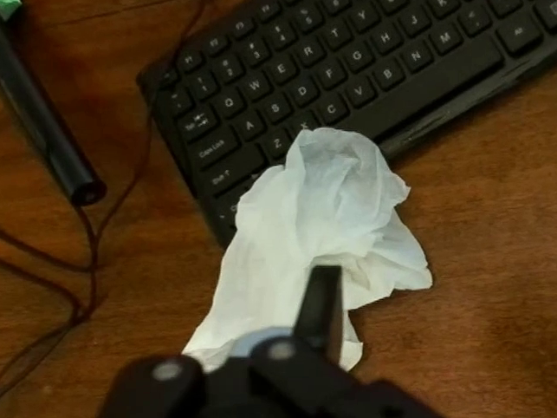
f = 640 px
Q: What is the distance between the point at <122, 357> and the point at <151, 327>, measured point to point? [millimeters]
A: 27 millimetres
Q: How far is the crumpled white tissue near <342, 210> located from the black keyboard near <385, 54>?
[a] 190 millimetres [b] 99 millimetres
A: [b]
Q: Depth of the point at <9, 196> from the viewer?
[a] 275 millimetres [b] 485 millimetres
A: [b]
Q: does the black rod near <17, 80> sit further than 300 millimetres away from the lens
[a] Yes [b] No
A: [a]
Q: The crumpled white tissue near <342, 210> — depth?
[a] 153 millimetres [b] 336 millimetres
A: [b]
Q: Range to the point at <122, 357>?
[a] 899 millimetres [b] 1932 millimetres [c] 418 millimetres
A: [c]
